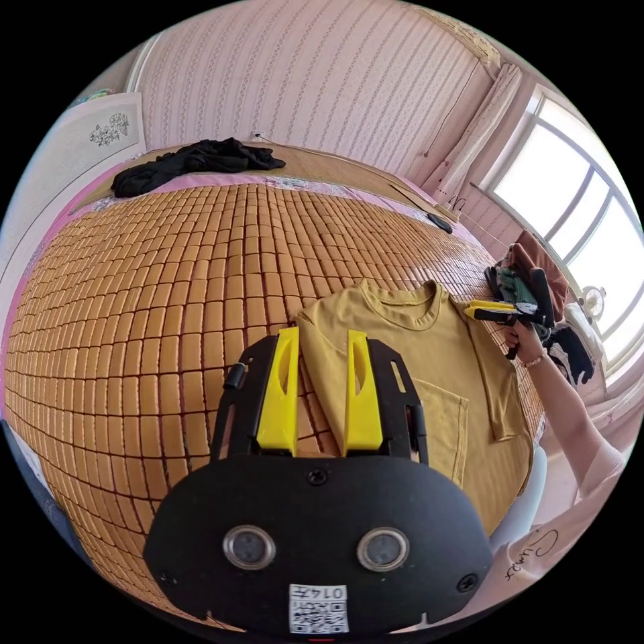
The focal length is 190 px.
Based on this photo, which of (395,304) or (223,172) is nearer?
(395,304)

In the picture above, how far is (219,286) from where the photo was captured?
24.0cm

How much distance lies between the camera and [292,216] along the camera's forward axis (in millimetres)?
409

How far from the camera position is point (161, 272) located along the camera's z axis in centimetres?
22.3

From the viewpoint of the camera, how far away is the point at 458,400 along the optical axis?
253mm

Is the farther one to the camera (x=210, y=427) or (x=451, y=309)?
(x=451, y=309)

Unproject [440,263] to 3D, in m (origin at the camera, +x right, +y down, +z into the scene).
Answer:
(0.380, -0.211, 0.523)

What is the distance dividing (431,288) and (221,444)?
1.516 feet

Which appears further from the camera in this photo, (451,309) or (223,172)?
(223,172)

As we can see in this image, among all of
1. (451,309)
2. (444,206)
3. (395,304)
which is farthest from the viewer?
(444,206)

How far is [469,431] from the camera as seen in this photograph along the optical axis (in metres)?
0.231

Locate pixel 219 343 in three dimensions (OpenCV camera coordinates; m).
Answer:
(-0.122, 0.018, 0.201)

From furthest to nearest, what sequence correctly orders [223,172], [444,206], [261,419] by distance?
[444,206] > [223,172] > [261,419]

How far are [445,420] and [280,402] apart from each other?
0.906 feet

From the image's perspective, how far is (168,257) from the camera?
24.1 cm

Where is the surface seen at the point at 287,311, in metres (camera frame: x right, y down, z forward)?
(-0.049, -0.023, 0.251)

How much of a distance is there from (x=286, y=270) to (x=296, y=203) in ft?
1.003

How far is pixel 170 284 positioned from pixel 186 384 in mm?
155

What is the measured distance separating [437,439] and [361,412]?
0.235 metres

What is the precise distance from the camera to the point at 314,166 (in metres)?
0.781

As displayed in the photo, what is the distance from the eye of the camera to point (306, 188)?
1.798 ft

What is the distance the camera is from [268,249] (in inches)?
11.83

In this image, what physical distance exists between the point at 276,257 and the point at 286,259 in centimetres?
1.8
